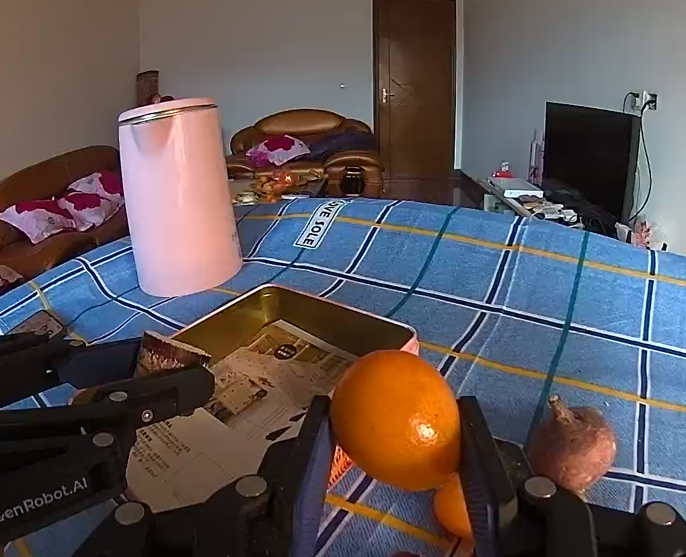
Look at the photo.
Compute the depth of pixel x=607, y=262 in camera coordinates. Answer: 1.2ft
How long would a straight line from pixel x=459, y=195 to pixel x=603, y=465 be? Answer: 12.7ft
Pixel x=150, y=291 or pixel x=459, y=195, which one's closer? Answer: Pixel x=150, y=291
Not the pixel distance, the real one: how far is pixel x=584, y=109 from pixel x=607, y=262? Answer: 5.1ft
Find the distance between pixel x=626, y=238 and the camera. Answer: 4.0ft
what is distance of pixel x=584, y=109 to the camera Answer: 4.9ft
Pixel x=269, y=33 or pixel x=603, y=465: which one is farther away from the camera? Answer: Pixel x=269, y=33
